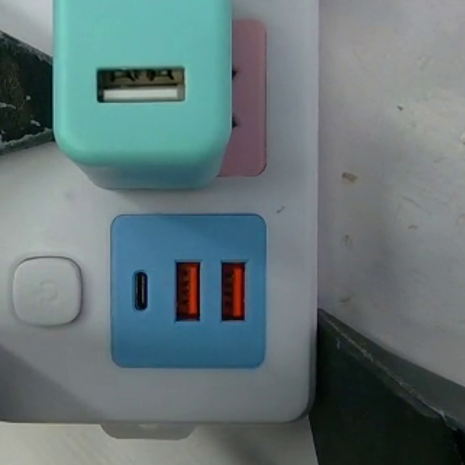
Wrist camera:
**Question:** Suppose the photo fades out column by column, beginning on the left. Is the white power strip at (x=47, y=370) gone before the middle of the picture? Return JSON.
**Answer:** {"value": "yes"}

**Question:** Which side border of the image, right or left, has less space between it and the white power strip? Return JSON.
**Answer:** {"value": "left"}

